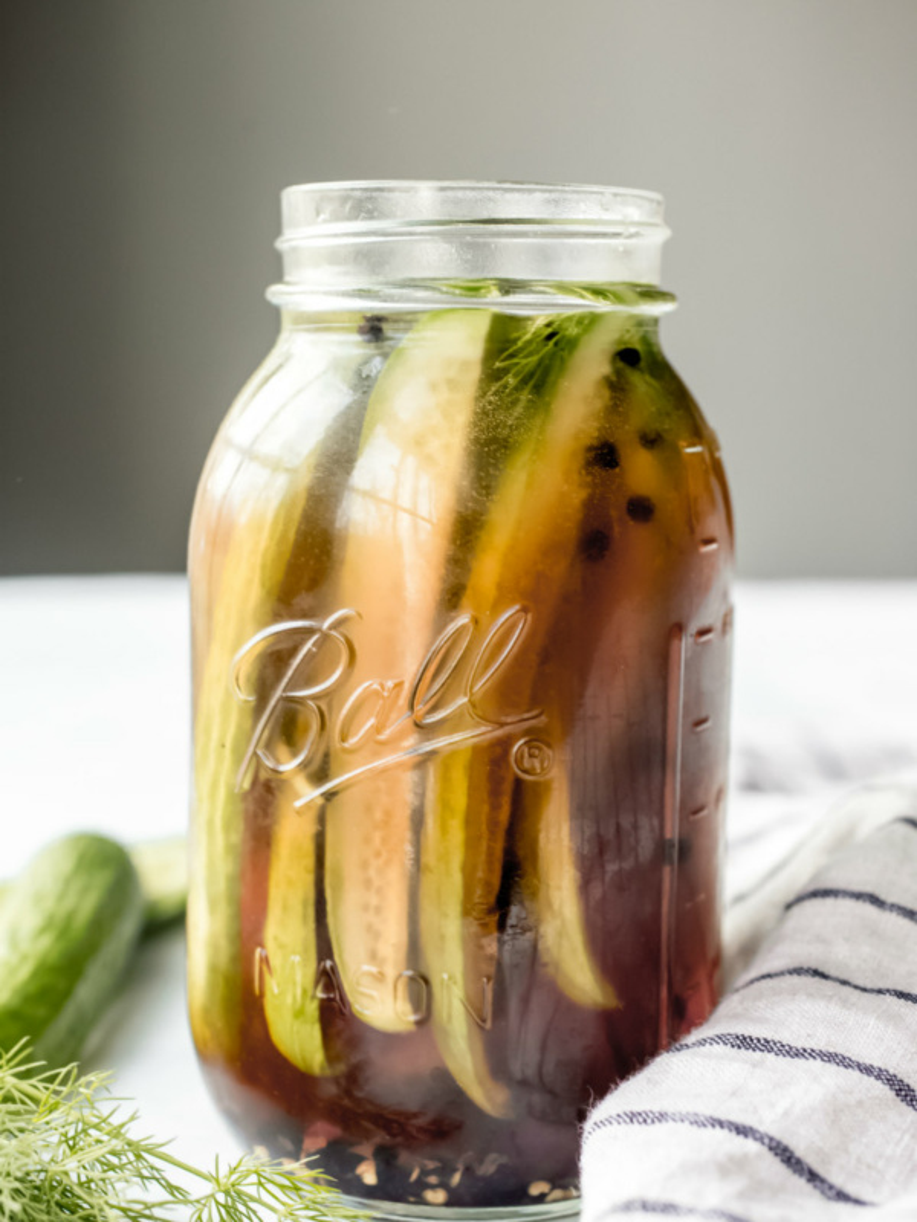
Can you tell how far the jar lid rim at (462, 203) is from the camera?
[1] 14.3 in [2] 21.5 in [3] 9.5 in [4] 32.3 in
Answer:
1
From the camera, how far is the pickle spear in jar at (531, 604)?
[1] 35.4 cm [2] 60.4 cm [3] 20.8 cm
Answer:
1
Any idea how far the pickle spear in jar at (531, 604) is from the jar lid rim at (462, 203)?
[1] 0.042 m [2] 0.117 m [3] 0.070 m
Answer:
3
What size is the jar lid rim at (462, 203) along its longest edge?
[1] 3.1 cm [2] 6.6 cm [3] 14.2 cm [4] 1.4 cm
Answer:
2
